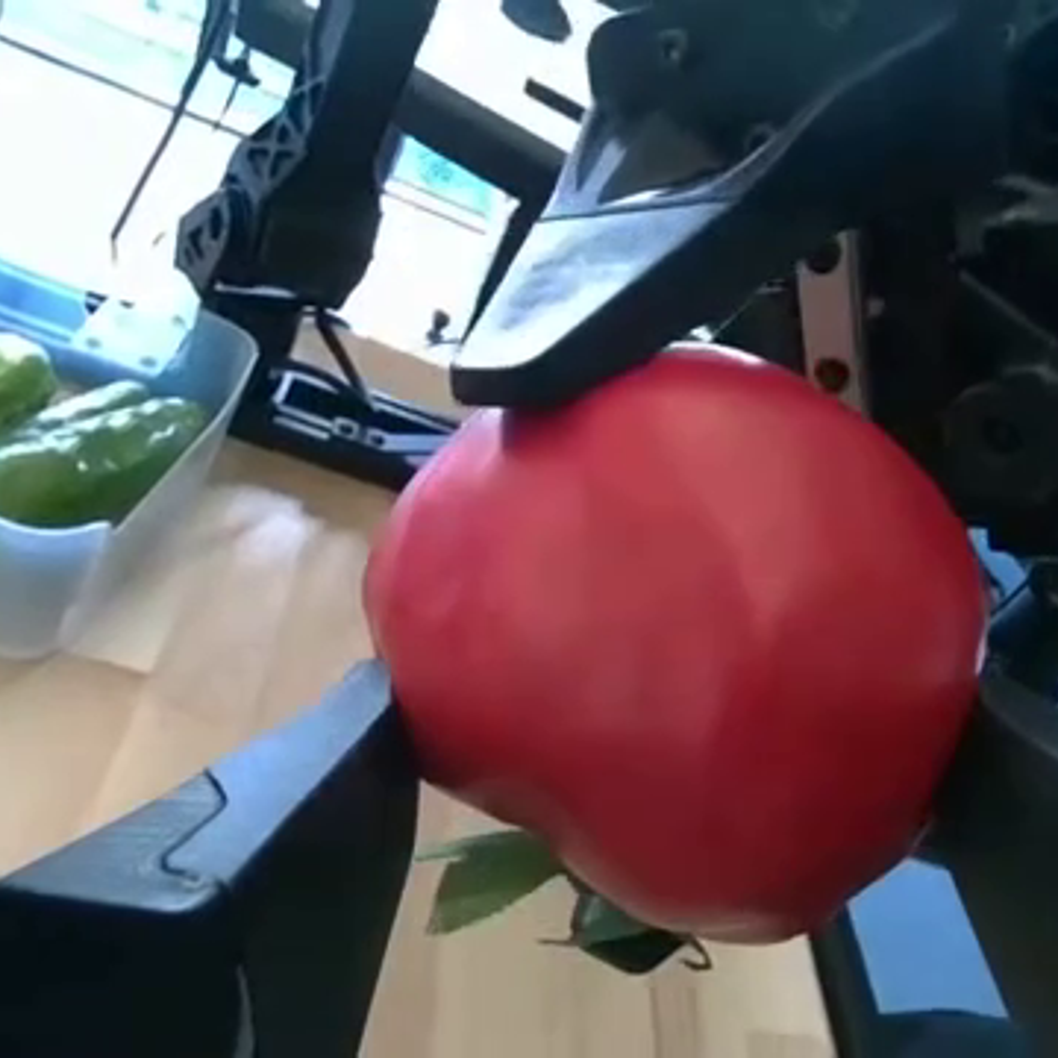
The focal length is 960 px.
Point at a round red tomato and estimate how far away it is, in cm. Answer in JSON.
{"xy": [677, 598], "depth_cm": 8.5}
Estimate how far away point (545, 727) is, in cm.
8.8
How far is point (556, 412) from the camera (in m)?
0.094
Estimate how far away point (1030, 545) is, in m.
0.159
